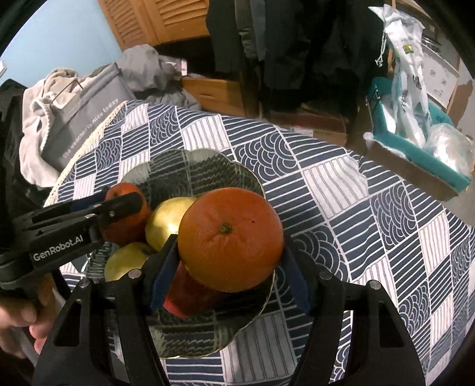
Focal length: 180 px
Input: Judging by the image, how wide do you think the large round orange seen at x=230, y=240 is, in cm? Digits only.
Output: 6.2
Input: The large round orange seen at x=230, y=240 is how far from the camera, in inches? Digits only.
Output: 3.7
